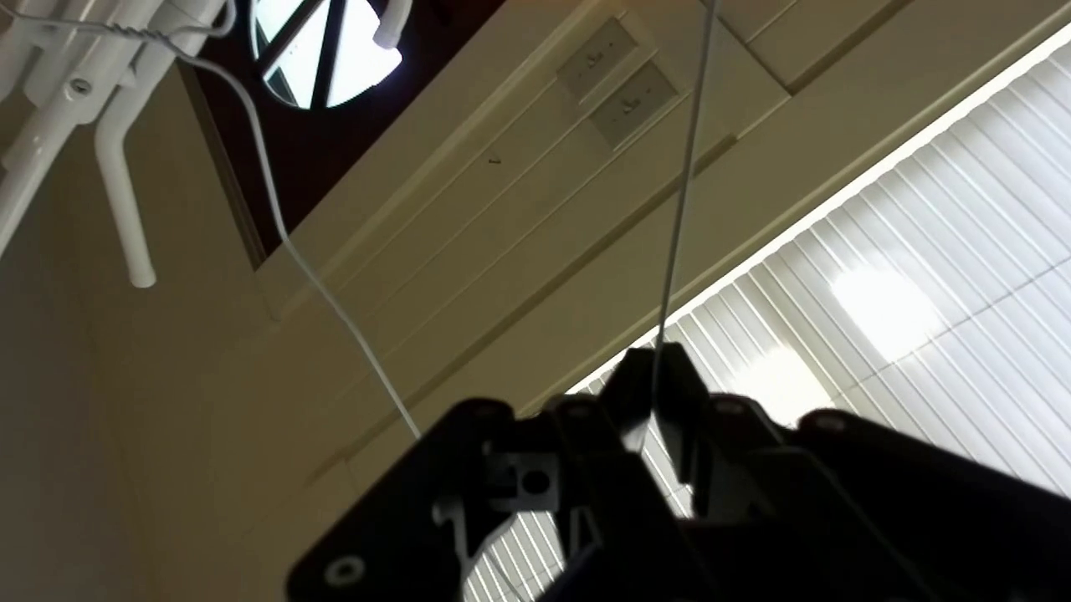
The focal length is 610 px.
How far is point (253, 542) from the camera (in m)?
1.136
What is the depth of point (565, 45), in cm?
93.2
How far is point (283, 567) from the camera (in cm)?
108.9
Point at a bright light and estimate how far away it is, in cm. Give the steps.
Position in the image: (887, 306)
Opposite edges: (859, 271), (920, 345)
Span in the image = sqrt((920 - 859)**2 + (345 - 271)**2) = 96 px
Physical span ~ 10.1 cm
Distance = focal length * physical span / span in the image = 610 * 10.1 / 96 = 64.2 cm
